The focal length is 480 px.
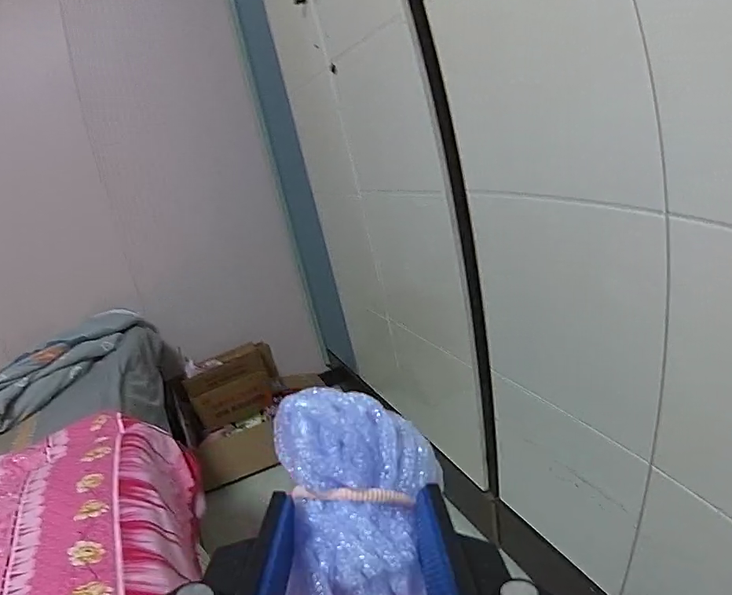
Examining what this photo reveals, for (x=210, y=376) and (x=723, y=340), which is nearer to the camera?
(x=723, y=340)

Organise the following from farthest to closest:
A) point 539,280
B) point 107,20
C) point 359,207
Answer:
point 107,20, point 359,207, point 539,280

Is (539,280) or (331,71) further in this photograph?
(331,71)

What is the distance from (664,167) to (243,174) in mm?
1547

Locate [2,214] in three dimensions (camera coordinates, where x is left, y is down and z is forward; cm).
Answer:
(130.4, -36.9, 138.3)

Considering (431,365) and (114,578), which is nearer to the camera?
(114,578)

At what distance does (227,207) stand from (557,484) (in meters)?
1.452

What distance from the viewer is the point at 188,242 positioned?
1692mm

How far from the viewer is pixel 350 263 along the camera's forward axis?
132.6cm

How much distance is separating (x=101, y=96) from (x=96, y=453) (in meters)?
1.347

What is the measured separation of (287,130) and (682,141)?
125.7 cm

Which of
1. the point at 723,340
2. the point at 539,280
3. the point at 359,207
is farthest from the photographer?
the point at 359,207

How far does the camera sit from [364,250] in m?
1.197

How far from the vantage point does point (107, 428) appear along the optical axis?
81.1cm

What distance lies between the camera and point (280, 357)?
1.909 metres

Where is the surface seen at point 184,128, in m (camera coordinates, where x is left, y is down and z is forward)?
(0.645, -0.638, 1.601)

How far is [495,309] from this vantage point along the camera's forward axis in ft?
2.502

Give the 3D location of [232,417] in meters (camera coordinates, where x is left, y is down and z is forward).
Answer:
(0.461, 0.404, 1.576)

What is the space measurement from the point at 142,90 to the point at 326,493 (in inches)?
71.06

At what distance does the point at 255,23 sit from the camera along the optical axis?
1.385 metres

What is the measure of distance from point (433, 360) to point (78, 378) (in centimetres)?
101.0

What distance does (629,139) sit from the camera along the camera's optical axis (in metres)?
0.428

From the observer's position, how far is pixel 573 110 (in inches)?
19.05
